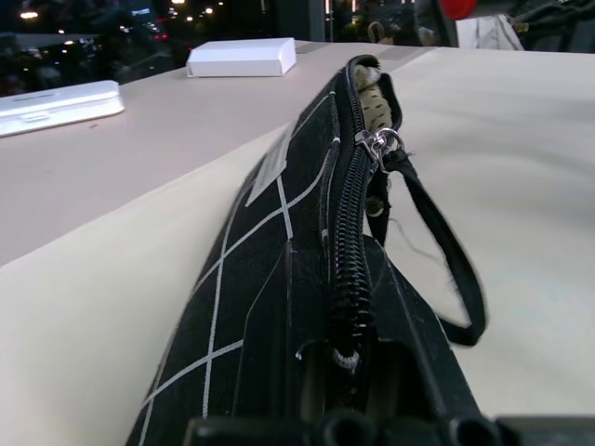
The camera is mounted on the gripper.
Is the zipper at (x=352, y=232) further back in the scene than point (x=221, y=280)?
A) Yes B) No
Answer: B
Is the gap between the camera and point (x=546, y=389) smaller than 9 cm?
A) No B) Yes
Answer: A
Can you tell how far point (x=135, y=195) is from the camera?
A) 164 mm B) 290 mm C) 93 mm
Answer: B
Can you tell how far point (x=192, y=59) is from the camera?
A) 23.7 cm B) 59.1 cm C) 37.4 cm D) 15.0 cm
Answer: B
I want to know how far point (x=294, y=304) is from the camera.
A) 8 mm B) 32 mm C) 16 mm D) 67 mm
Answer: D
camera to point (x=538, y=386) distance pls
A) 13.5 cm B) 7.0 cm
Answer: A
